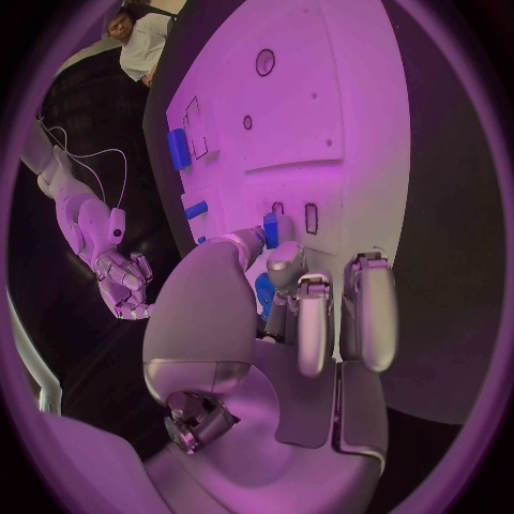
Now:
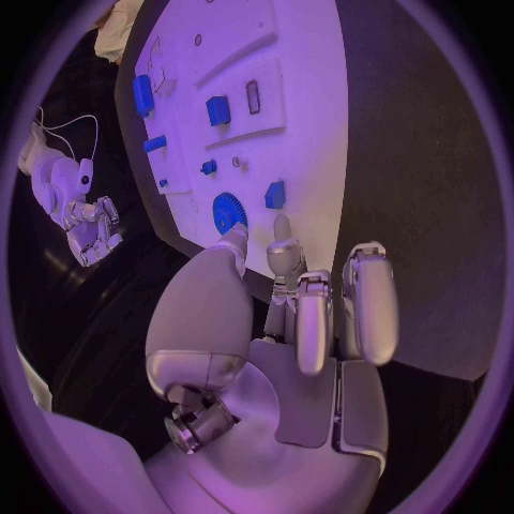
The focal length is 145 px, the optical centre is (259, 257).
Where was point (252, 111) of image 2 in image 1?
[309, 229]
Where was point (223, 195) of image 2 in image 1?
[268, 279]
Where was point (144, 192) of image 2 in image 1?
[174, 229]
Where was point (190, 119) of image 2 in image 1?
[235, 199]
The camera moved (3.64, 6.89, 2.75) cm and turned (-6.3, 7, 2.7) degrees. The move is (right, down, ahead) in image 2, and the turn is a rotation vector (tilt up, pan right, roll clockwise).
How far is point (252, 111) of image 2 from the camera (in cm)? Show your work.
Match in image 1: (309, 229)
Lens distortion: small
Corrected for the turn = (309, 229) rotated by (6.3, -7, -2.7) degrees = (289, 211)
Disparity in y = 211 − 111 = 100 px
Pixels from centre = 211 − 257 = -46 px
Depth = (focal length × move down − pixels from centre × move ahead) / disparity = (145 × 6.89 − (-46) × 2.75) / 100 = (999.05 − (-126.5)) / 100 = 1125.55 / 100 = 11.3 cm
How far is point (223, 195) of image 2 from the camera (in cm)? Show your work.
Match in image 1: (268, 279)
Lens distortion: too large to triangulate
Depth by eye ≈ 18.5 cm
